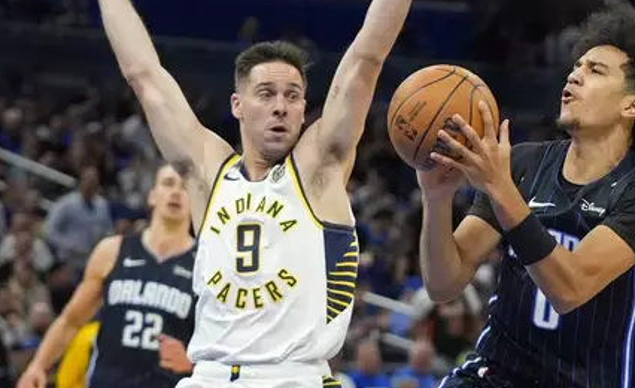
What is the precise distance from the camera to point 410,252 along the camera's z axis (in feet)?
50.3

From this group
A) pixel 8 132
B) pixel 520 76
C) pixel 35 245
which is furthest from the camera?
pixel 520 76

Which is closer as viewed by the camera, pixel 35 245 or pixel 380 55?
pixel 380 55

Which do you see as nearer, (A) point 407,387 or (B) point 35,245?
(A) point 407,387

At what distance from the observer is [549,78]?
1961cm

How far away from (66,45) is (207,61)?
5.55 ft

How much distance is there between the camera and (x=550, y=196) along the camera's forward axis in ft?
17.6

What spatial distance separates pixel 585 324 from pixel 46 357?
3.81 metres

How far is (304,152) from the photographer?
5558mm

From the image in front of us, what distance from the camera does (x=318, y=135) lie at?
18.2 ft

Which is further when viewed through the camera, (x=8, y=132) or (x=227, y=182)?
(x=8, y=132)

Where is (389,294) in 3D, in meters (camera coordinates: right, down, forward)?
(0.67, 0.94, 14.73)

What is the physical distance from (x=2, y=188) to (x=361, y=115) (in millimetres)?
9822

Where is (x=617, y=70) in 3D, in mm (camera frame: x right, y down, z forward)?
(1043, -427, 5448)

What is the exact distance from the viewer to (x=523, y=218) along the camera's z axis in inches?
186

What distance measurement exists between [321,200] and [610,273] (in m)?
1.08

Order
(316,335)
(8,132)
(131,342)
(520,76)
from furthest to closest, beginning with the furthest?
(520,76), (8,132), (131,342), (316,335)

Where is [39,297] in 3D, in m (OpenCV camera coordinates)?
(-2.19, 0.82, 12.56)

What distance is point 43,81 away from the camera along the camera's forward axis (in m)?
18.0

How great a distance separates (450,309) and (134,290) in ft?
17.9

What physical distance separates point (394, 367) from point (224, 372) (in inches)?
289

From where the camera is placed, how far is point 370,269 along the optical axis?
14.9 meters

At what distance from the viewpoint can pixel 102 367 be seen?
26.2ft
